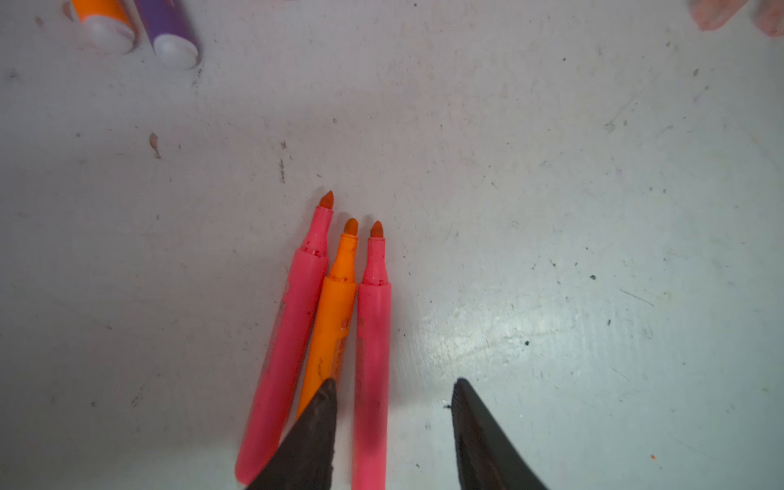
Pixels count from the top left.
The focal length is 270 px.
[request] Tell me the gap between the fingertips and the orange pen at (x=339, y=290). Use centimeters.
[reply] 4.5 centimeters
